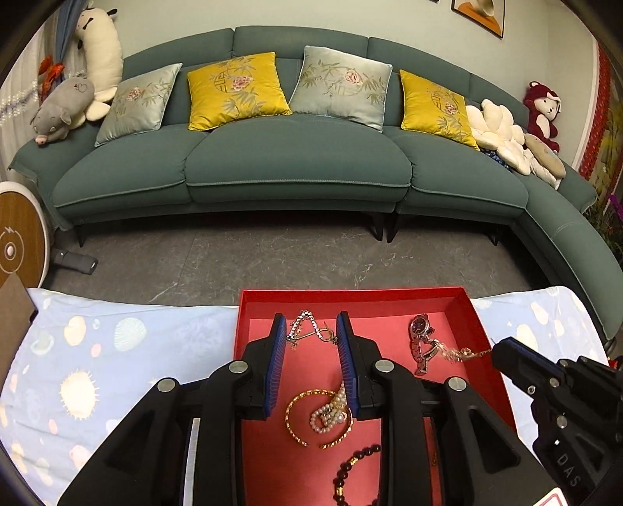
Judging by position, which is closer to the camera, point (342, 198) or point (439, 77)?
point (342, 198)

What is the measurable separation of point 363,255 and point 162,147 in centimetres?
83.0

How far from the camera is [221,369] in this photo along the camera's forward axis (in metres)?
0.076

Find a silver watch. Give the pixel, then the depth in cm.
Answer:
[421,342], 23.2 cm

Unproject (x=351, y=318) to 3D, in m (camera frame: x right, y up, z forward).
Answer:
(0.042, -0.061, 0.253)

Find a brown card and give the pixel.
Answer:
(11, 312)

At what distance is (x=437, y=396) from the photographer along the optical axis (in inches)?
2.58

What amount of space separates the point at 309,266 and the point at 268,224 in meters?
0.276

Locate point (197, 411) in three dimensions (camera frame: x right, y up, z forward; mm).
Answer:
(-40, -51, 64)

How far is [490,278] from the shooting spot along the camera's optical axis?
2.844 feet

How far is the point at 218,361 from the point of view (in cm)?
20.5

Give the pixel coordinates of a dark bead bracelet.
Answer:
(351,470)

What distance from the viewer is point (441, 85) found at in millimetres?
953

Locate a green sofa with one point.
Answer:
(295, 156)

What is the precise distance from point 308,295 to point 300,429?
12.3 cm

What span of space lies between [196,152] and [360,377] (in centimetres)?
76.4

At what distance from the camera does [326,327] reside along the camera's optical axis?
24.1cm

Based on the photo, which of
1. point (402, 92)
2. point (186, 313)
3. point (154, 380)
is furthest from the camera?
point (402, 92)

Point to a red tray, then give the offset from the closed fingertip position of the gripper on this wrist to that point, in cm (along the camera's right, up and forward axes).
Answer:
(483, 338), offset (17.5, -4.4, 6.3)

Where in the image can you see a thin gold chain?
[463, 352]

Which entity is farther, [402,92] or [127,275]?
[402,92]

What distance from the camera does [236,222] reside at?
0.971 meters

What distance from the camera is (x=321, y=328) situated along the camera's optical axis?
24.1cm
